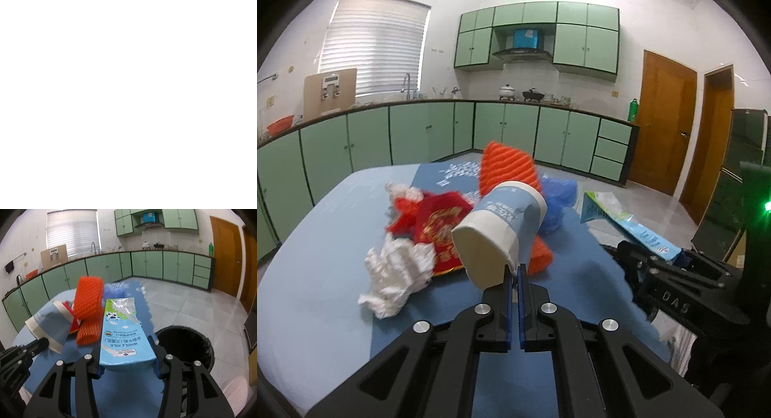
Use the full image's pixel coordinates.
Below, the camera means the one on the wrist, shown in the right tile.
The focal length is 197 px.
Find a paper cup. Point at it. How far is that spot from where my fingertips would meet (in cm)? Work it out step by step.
Where the fingertips would meet: pixel (513, 270), depth ≈ 13.1 cm
Paper cup: pixel (499, 231), depth ≈ 10.8 cm
Forward = object depth - fingertip depth = 10.8 - 13.1 = -2.3 cm
Right of the fingertips ≈ -0.8 cm
Down from the fingertips ≈ -2.8 cm
Straight-line distance = √(forward² + right² + down²) = √((-2.3)² + (-0.8)² + (-2.8)²) = 3.7 cm
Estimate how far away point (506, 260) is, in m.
0.11
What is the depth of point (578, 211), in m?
1.45
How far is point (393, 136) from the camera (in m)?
1.44
